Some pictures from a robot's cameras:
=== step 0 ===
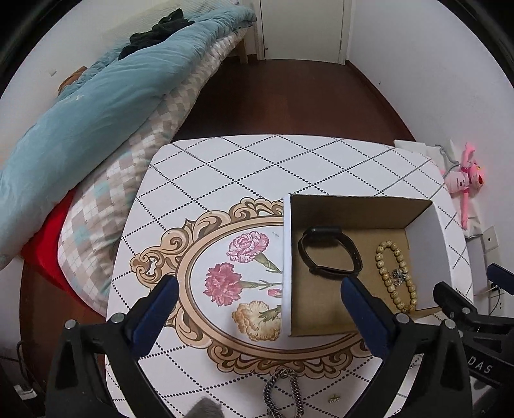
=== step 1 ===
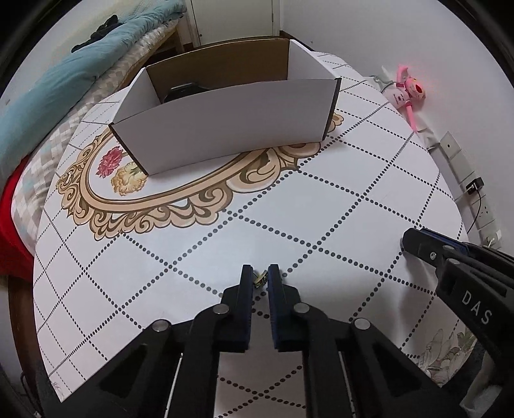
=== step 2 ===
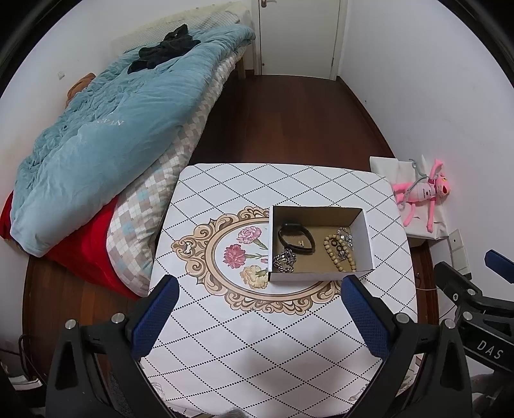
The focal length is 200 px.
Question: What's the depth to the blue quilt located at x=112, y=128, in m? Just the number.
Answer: 0.342

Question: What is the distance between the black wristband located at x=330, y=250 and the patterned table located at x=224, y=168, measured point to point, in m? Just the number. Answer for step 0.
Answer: 0.186

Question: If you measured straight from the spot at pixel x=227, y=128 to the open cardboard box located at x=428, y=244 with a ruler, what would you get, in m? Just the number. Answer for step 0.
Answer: 1.052

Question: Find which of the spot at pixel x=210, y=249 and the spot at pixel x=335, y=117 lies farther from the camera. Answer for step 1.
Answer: spot at pixel x=335, y=117

